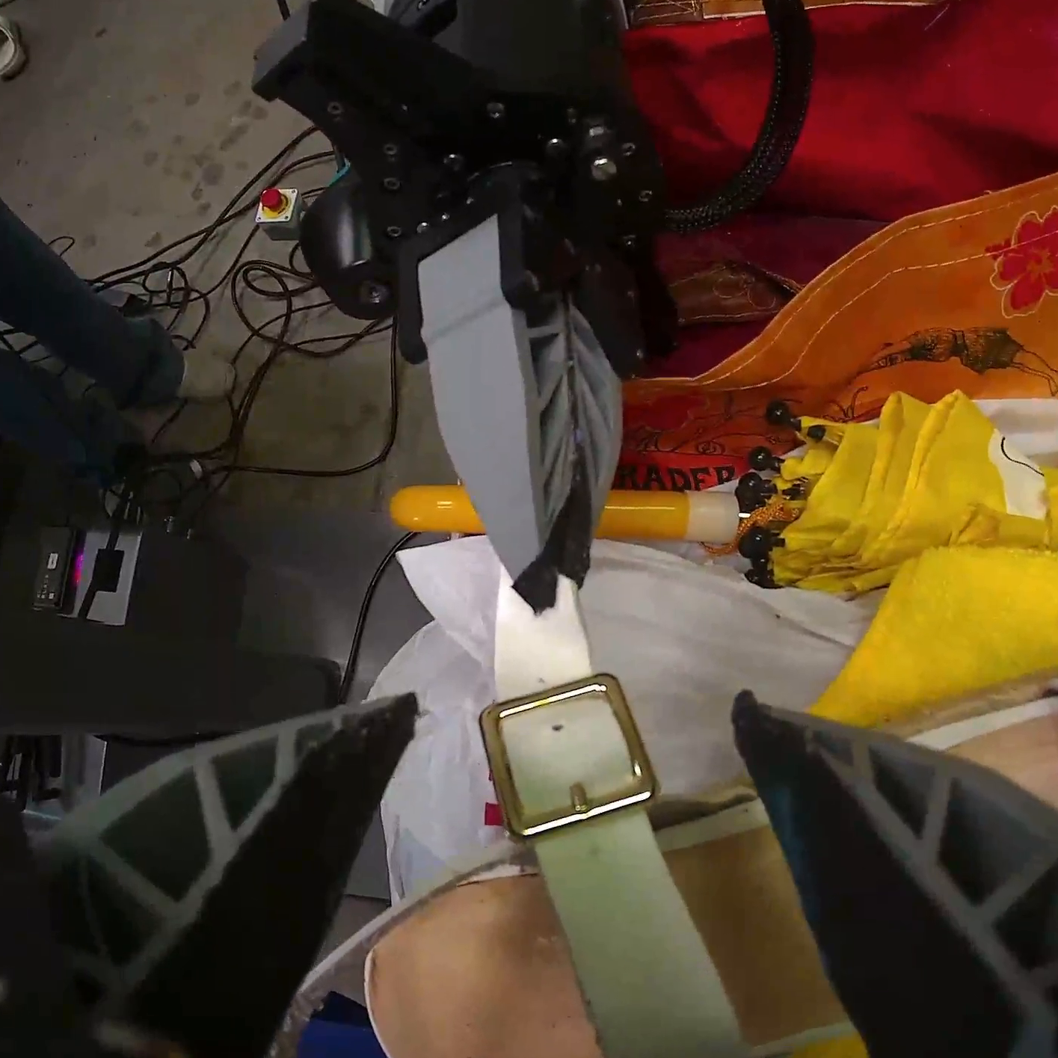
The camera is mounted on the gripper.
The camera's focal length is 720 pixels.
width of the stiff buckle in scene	0.028 m
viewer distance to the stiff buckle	0.131 m
